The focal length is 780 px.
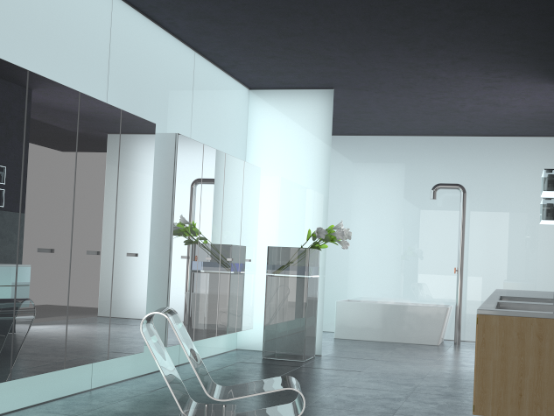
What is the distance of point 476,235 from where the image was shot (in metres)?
14.0

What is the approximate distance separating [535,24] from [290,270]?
14.3 feet

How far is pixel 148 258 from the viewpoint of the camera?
7.57 m

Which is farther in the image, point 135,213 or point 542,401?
point 135,213

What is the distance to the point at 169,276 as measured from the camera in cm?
806

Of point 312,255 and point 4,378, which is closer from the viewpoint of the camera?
point 4,378

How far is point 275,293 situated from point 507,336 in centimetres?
641

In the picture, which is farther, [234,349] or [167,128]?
[234,349]

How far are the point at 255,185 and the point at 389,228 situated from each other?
15.4 feet

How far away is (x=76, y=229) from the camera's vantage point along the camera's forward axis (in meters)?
6.35

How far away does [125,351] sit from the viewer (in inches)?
282

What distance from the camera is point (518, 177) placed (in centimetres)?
1389

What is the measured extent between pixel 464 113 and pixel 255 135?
3448 millimetres

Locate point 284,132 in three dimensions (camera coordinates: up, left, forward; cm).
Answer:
(108, -11, 1122)

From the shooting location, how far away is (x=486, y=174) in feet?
46.1

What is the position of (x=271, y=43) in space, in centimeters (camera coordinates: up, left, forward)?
(188, 5, 901)

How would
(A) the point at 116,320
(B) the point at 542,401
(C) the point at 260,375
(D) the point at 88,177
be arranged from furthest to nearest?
(C) the point at 260,375 > (A) the point at 116,320 > (D) the point at 88,177 > (B) the point at 542,401

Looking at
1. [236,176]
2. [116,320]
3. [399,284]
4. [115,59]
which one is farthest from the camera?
[399,284]

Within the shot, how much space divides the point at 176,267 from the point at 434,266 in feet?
23.7

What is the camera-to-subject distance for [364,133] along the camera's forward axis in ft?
48.1

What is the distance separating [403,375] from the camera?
9162 mm

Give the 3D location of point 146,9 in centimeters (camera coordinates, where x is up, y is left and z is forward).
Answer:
(201, 132, 807)

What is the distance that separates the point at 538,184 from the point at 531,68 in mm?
4849
